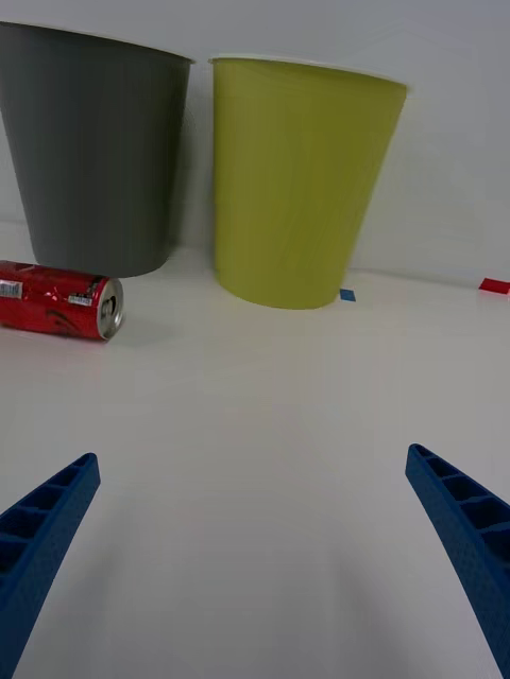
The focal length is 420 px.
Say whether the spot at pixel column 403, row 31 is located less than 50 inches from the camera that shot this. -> Yes
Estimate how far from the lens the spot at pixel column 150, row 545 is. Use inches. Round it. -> 8 inches
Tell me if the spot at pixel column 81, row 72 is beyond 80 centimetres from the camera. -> No
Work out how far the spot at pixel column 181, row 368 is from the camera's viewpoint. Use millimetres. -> 336 millimetres
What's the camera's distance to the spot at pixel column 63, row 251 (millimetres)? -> 452 millimetres
